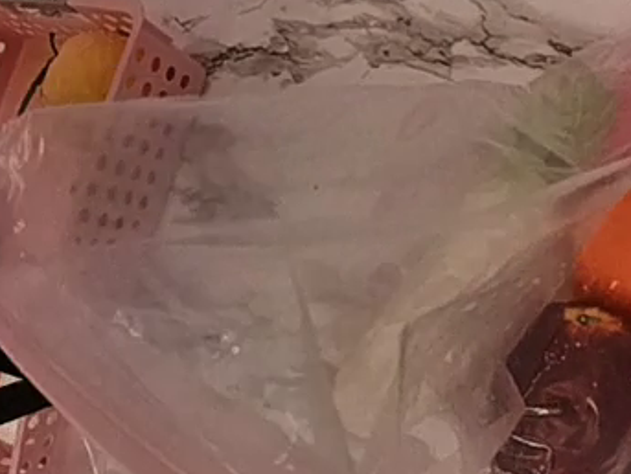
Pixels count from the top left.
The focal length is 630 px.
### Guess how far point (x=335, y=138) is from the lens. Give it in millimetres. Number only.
341

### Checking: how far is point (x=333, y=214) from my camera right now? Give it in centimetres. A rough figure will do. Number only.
33

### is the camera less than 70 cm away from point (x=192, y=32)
Yep.

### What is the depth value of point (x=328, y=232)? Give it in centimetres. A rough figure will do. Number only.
33

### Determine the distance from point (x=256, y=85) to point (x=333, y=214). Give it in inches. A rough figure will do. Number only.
4

